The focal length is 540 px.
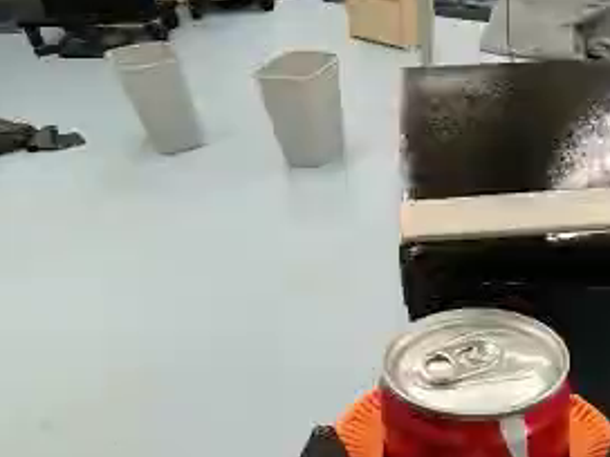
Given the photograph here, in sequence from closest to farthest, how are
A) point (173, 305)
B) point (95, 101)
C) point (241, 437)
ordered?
point (241, 437) < point (173, 305) < point (95, 101)

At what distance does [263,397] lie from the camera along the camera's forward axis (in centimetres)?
136.9

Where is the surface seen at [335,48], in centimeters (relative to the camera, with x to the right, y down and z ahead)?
(23.7, -121.1, 400.7)

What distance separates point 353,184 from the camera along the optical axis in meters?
2.25

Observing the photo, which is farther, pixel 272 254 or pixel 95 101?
pixel 95 101

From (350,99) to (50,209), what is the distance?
148.2 centimetres

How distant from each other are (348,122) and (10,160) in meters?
1.48

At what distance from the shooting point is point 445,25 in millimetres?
4207

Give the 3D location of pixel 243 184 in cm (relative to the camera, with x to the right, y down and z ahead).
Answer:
(-22.4, -16.4, 240.6)

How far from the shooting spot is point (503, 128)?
1.718ft

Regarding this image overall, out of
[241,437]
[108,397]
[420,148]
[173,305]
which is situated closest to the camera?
[420,148]

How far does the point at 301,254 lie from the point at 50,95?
7.887ft

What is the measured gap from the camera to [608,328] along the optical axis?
338 mm

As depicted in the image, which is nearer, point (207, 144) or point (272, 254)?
point (272, 254)

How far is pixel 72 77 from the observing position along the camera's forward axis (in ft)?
13.13

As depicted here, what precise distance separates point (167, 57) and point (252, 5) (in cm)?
287.2

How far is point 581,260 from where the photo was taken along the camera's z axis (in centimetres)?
34.1

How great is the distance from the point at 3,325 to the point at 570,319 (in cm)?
183.0

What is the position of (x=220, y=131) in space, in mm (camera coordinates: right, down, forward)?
(-362, -446, 2925)

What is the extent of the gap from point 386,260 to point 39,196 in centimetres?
150.2

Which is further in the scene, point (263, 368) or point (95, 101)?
point (95, 101)

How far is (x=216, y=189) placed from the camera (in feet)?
7.89

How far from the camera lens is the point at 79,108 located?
11.388ft
